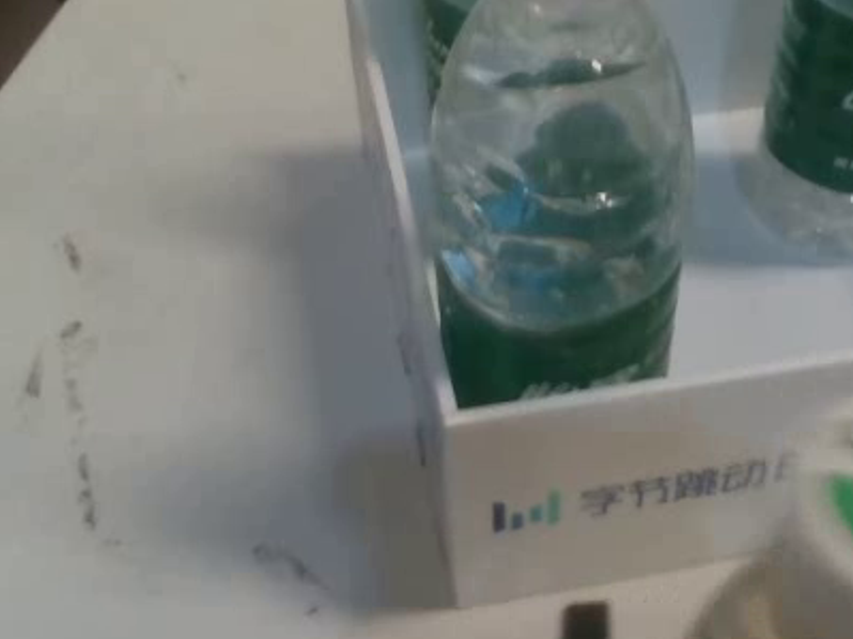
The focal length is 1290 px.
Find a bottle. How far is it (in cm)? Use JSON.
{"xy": [561, 131], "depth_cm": 25.7}
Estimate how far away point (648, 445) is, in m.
0.32
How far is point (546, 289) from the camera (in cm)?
28.1
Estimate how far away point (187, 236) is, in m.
0.44
